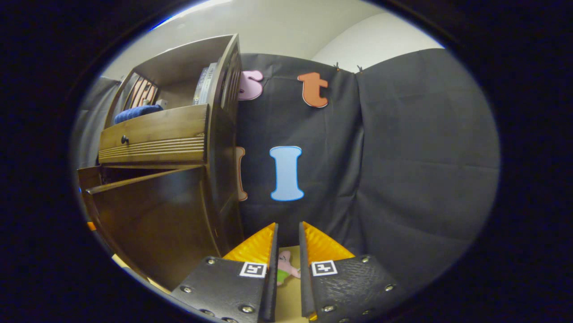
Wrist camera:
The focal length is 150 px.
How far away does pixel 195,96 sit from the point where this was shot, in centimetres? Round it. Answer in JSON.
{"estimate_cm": 32}
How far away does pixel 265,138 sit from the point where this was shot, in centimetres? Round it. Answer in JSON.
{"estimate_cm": 59}
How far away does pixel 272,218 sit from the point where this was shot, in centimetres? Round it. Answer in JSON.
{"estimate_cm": 61}
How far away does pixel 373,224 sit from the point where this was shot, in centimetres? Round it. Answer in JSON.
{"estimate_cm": 52}
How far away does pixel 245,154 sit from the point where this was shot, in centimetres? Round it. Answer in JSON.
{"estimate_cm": 58}
